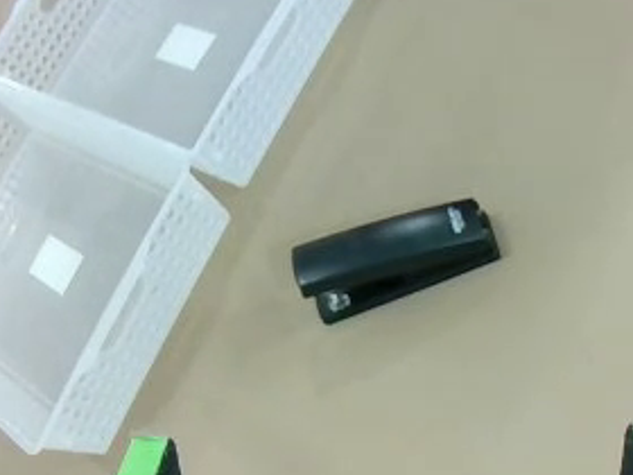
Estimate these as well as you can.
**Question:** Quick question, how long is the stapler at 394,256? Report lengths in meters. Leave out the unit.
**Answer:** 0.115

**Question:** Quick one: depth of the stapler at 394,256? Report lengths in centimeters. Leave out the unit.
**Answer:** 46.4

